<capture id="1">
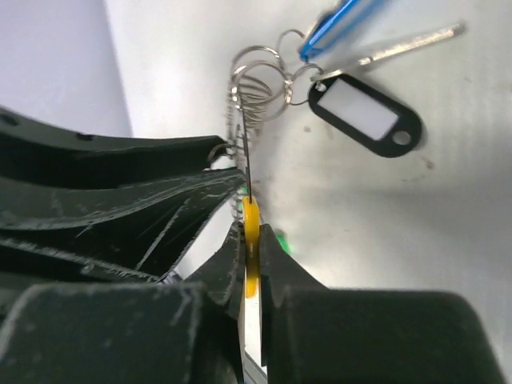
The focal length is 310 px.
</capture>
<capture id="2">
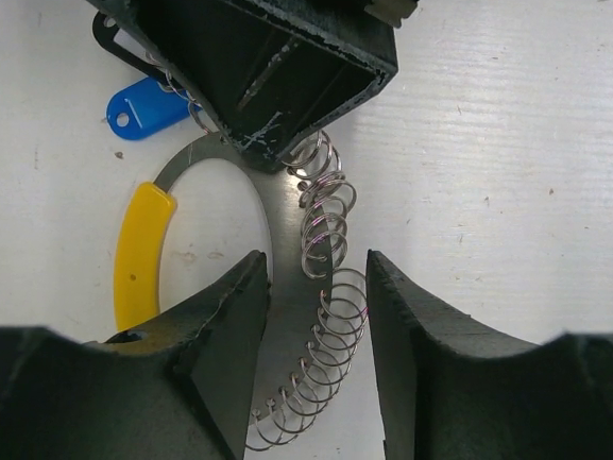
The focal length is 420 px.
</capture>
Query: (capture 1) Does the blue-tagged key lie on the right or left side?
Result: right
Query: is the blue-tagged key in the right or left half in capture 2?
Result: left
